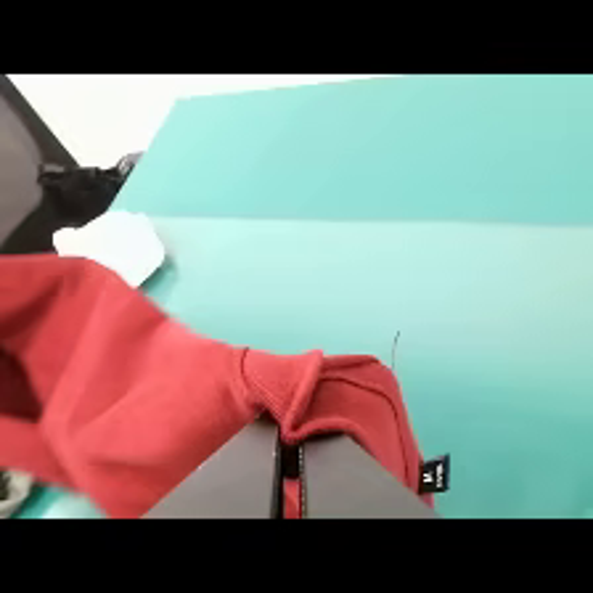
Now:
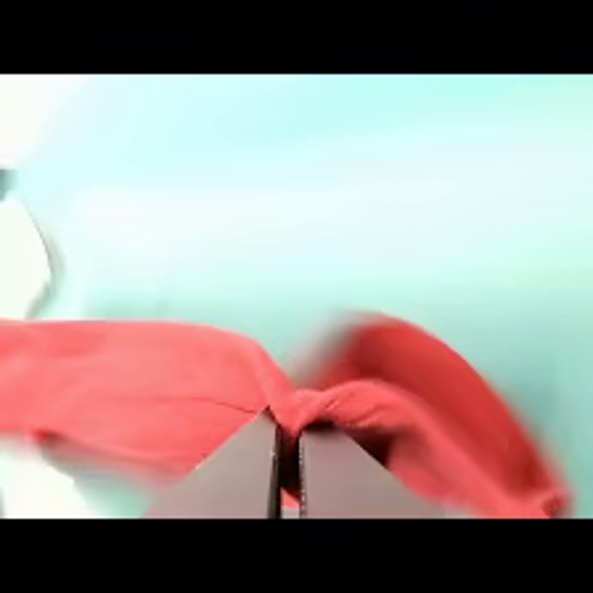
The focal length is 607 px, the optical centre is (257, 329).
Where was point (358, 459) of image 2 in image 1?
on the gripper
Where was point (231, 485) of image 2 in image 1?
on the gripper
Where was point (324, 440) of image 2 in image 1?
on the gripper
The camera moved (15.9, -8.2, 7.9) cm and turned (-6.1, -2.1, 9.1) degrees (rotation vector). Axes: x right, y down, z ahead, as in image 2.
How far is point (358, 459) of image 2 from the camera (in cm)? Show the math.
Match in image 1: it moves with the camera, so can't triangulate
Estimated depth ≈ 12.6 cm
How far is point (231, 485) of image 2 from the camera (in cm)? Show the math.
Match in image 1: it moves with the camera, so can't triangulate
Estimated depth ≈ 11.5 cm
